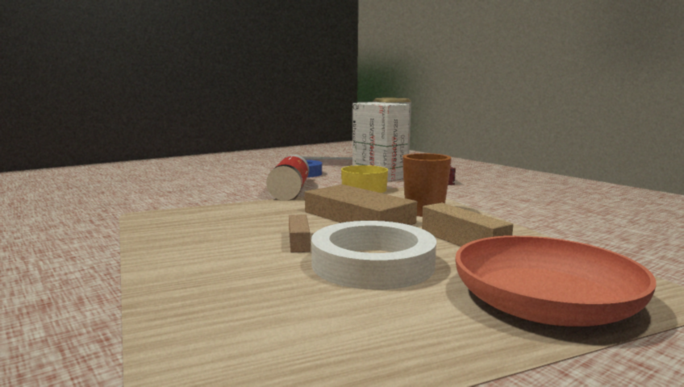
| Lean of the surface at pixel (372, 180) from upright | 2 deg |
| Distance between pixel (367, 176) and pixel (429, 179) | 133 mm |
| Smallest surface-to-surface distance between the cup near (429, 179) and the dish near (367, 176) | 80 mm |
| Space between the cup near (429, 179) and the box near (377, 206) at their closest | 21 mm |
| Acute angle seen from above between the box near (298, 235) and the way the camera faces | 7 deg |
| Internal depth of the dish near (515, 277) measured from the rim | 23 mm |
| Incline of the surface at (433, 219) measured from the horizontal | 90 deg |
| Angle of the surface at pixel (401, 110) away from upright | 0 deg |
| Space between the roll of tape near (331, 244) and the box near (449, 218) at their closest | 46 mm |
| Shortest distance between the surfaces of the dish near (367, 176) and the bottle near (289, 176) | 49 mm |
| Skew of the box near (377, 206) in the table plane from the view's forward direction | 44 deg |
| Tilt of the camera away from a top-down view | 77 deg |
